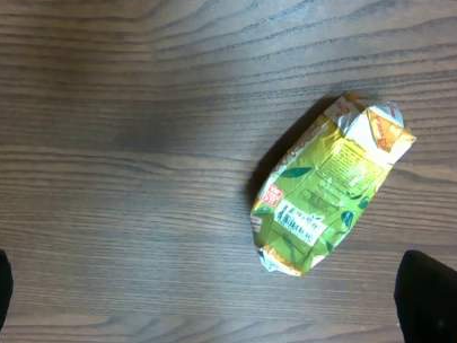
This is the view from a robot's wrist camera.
To be in line with the green packet, the fingertips should slide 0.085 metres right.
The camera is separated from the green packet by 0.245 metres.
